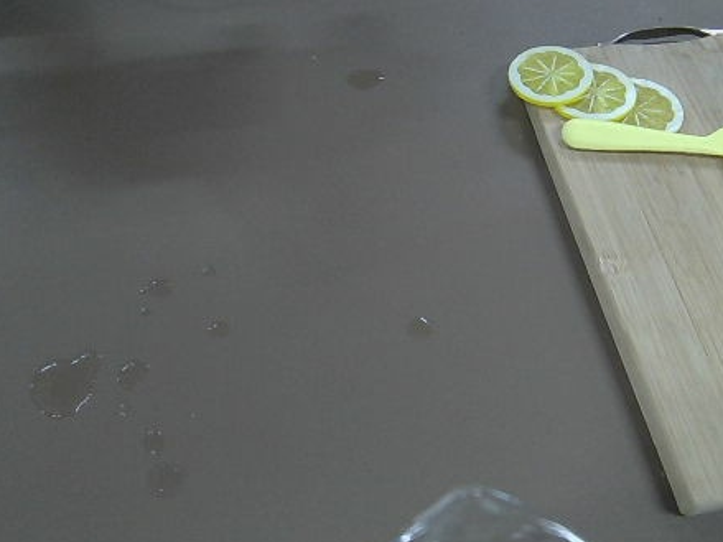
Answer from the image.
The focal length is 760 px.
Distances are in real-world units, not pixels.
Judging from the image, how far is point [229, 160] from point [707, 126]?
321mm
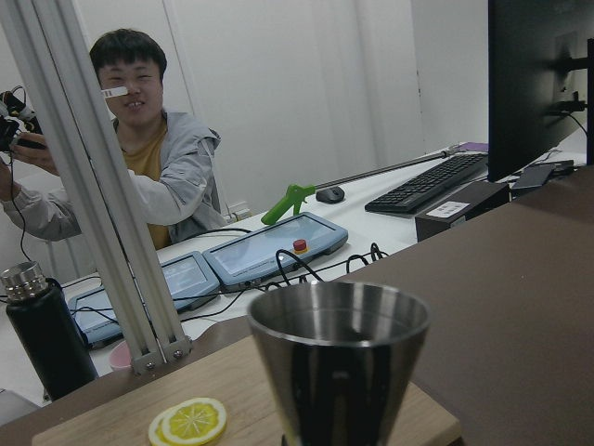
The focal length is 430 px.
Judging from the image, how far is point [103, 194] from point [71, 79]?
114mm
